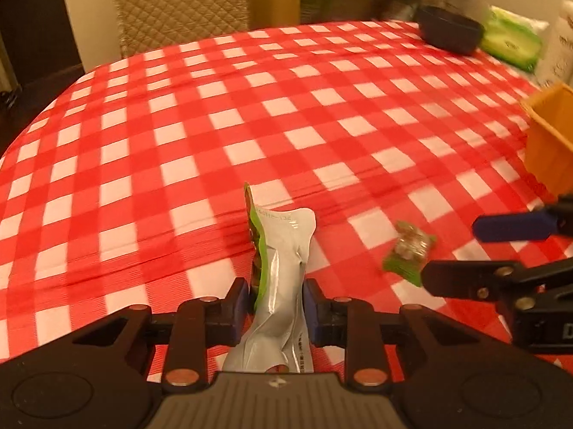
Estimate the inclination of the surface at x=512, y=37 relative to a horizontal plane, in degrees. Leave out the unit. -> 65
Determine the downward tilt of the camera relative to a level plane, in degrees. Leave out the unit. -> 51
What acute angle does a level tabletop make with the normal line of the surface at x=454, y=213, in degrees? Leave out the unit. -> 90
